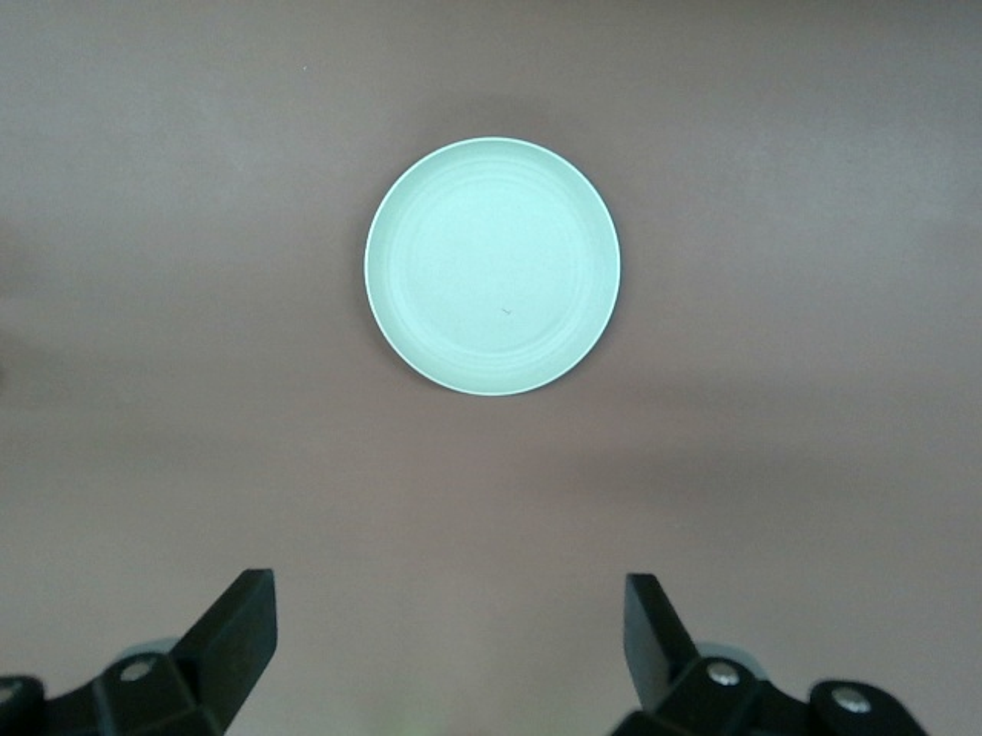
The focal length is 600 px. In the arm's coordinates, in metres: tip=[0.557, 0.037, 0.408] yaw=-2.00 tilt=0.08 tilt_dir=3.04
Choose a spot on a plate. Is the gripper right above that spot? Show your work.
Plate: at (493, 253)
Going straight down, the gripper lands at: (468, 355)
Offset right in the image ≈ 0.025 m
Offset up in the image ≈ 0.093 m
Image right, in the arm's axes = (cos(yaw), sin(yaw)) = (cos(-2.00), sin(-2.00)) = (-0.416, -0.909)
Image up, in the arm's axes = (-sin(yaw), cos(yaw)) = (0.909, -0.416)
Move = offset right * image right + offset up * image up = 0.025 * (-0.416, -0.909) + 0.093 * (0.909, -0.416) = (0.074, -0.061) m
Goal = tip + move = (0.557, 0.037) + (0.074, -0.061) = (0.631, -0.024) m
Distance to move = sqrt(0.074^2 + (-0.061)^2) = 0.096 m
Lined up (within 0.02 m)? 0.096 >= 0.02, so no
